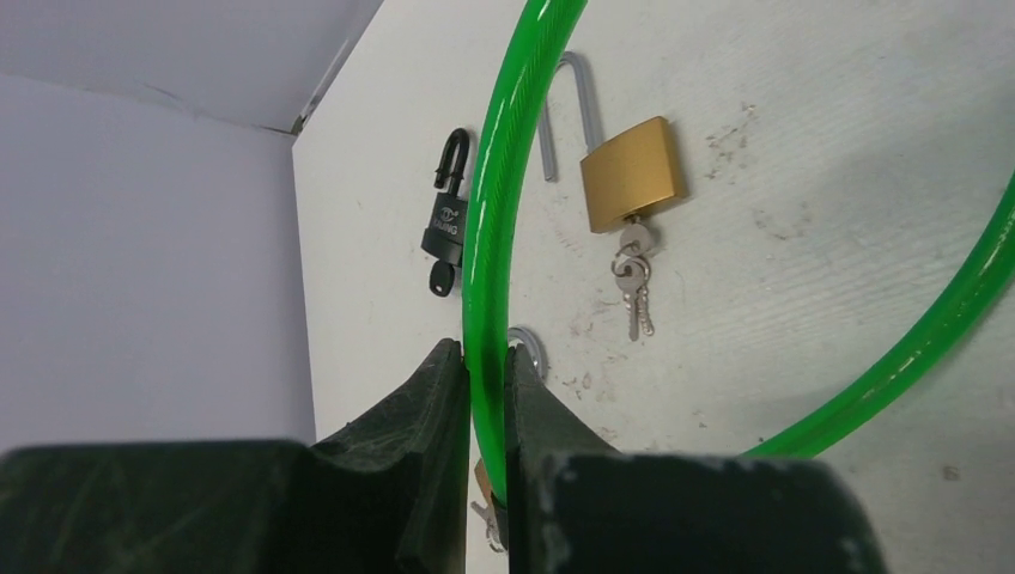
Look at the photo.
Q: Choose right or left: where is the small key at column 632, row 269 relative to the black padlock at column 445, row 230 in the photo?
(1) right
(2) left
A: (1) right
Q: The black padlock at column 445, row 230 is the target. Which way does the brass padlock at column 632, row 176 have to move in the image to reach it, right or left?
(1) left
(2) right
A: (1) left
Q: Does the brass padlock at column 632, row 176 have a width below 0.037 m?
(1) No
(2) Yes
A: (1) No
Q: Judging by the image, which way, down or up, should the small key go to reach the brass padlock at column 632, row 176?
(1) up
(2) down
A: (1) up
